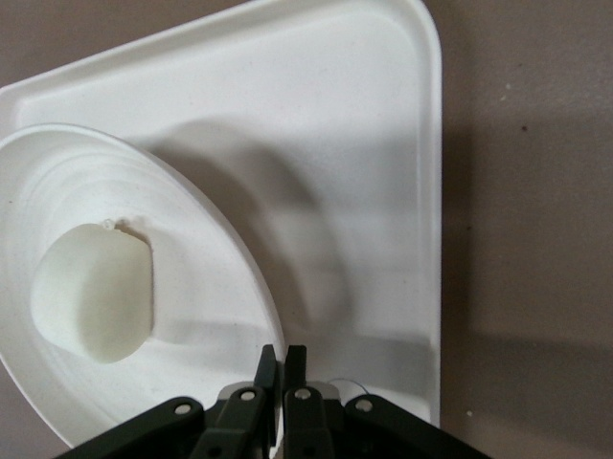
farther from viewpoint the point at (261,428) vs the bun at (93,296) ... the bun at (93,296)
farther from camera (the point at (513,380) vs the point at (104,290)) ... the point at (104,290)
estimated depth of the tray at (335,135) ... 0.147 meters
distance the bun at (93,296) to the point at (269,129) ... 0.106 meters
